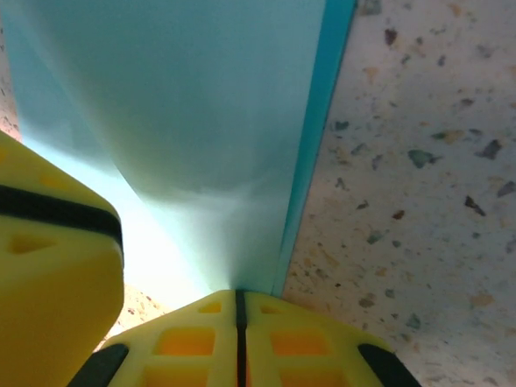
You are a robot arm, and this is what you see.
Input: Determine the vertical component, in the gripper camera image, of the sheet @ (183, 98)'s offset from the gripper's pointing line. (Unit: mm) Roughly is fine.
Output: up by 54
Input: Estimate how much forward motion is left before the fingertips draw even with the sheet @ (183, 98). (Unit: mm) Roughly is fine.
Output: 10
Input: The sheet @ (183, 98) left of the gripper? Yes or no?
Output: yes
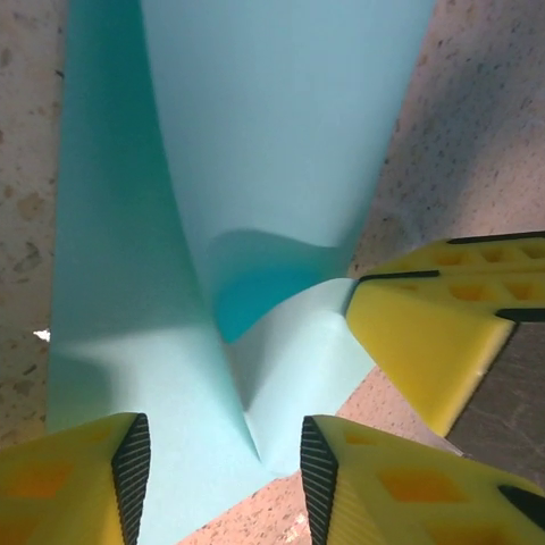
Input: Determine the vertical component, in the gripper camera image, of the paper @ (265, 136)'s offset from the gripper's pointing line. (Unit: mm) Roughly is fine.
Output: up by 55
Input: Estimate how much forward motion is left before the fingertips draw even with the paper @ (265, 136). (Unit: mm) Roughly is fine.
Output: 32
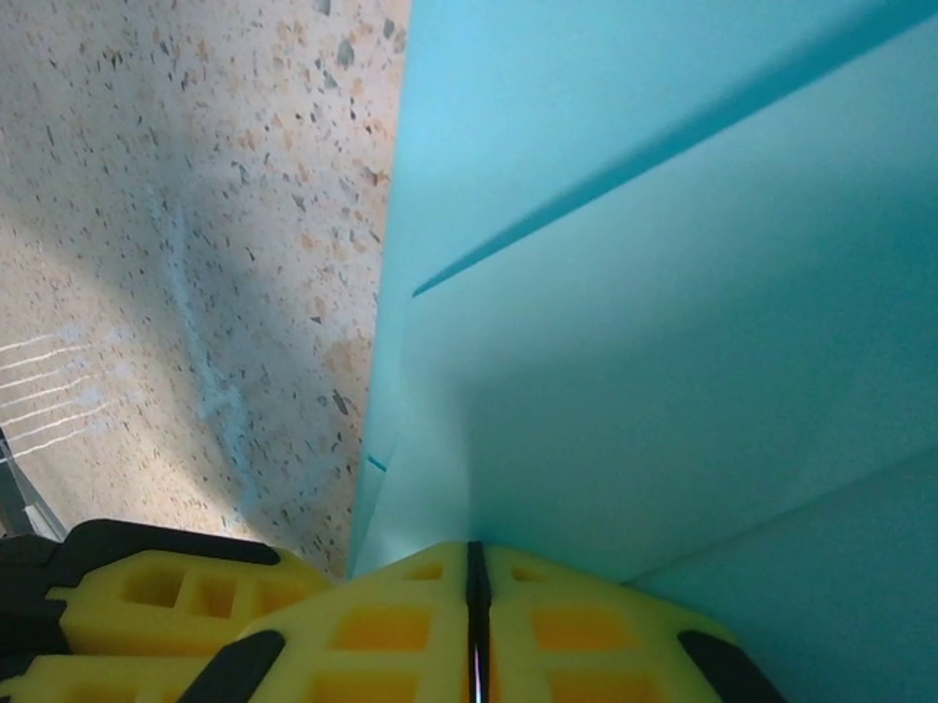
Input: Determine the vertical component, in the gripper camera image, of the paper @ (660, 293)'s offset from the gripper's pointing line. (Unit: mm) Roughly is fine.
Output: up by 52
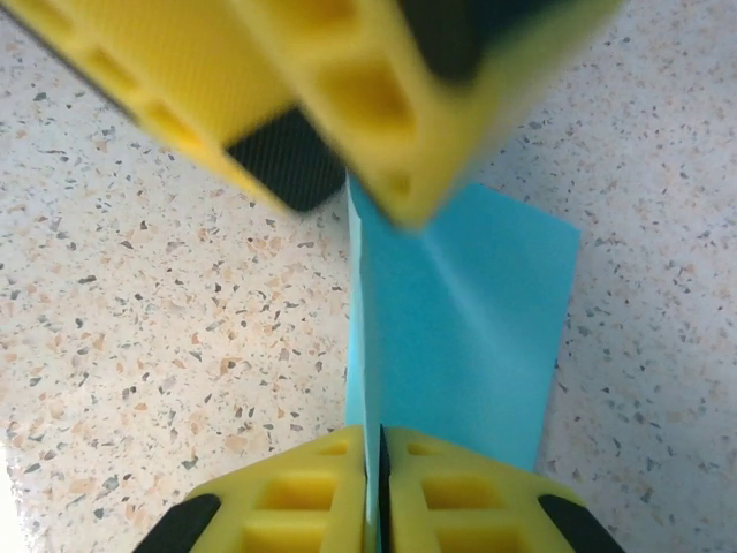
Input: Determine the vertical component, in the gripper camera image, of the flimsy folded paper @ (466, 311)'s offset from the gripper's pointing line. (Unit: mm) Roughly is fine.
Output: up by 4
